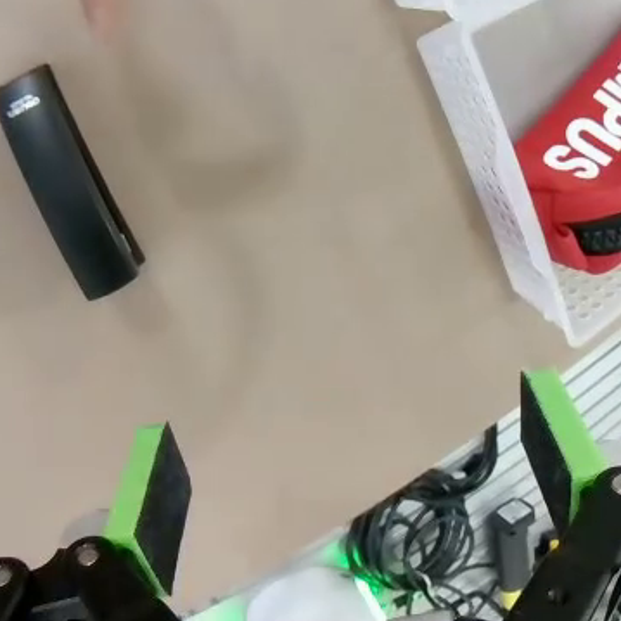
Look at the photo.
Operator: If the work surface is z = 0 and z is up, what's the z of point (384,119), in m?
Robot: About 0.000m
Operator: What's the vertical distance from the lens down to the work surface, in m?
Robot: About 0.338m
